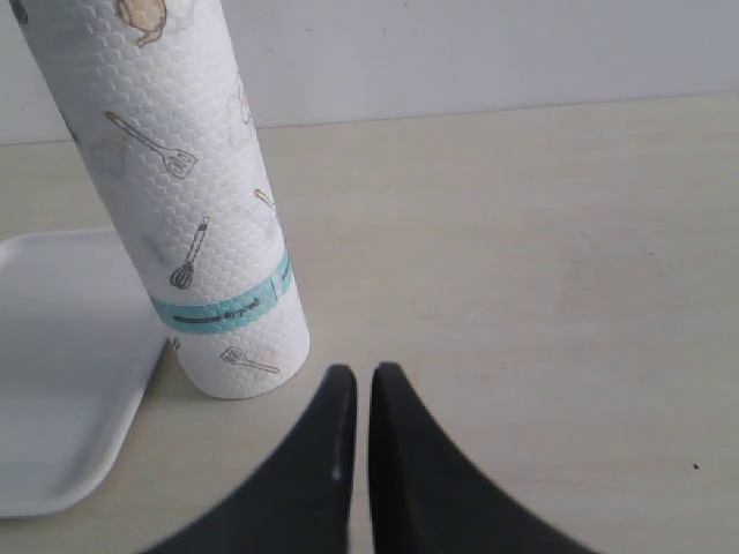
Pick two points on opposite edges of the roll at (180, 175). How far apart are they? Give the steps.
True size: about 7.8 cm
Edges: (107, 210), (257, 140)
Apparent size = sqrt((257 - 107)^2 + (210 - 140)^2) = 166 px
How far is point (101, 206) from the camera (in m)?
0.56
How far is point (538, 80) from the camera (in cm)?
63.7
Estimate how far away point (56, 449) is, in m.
0.33
